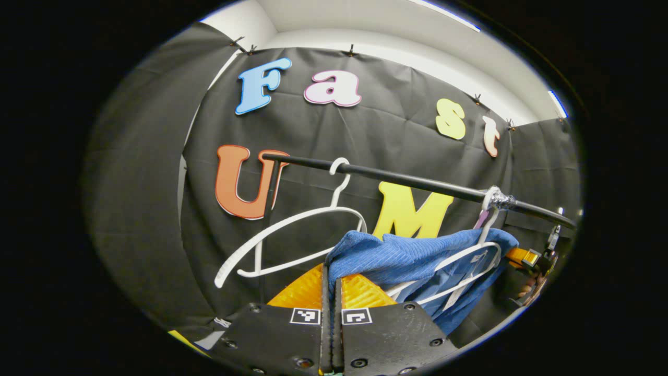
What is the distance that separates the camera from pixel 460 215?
0.564m

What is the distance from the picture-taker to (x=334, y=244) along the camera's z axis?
554 millimetres

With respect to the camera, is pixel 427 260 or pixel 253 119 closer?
pixel 427 260

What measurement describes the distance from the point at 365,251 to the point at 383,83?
703mm

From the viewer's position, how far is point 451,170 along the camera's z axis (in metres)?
0.542

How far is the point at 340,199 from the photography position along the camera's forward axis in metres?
0.541

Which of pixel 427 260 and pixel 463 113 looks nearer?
pixel 427 260

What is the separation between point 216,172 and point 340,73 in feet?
2.132

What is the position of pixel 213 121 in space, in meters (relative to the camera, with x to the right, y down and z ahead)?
(-0.475, -0.313, 0.483)

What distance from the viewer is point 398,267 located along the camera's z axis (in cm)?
11.6

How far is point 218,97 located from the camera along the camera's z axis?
0.470 m

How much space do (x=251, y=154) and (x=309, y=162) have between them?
356 millimetres

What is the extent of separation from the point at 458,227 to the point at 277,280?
825mm

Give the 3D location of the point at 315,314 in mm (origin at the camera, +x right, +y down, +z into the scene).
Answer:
(-8, 69, 61)

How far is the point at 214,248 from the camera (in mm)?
546

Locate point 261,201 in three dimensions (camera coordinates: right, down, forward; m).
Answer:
(-0.243, 0.041, 0.528)

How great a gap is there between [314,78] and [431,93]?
0.504 meters

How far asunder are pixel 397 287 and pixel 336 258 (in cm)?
7.0

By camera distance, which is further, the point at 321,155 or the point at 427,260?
the point at 321,155

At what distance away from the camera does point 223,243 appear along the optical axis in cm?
54.3

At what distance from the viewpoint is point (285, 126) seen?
0.515 m
